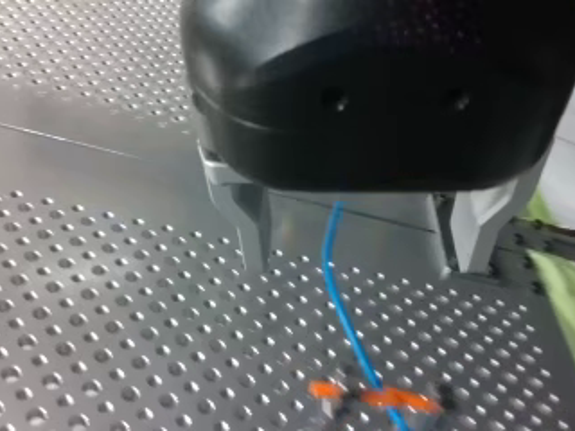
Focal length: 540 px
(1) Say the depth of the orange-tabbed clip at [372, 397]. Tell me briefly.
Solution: Maybe 327mm.
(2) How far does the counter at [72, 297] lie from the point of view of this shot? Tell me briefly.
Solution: Around 333mm.
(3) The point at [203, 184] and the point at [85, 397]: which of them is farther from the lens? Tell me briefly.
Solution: Probably the point at [203, 184].
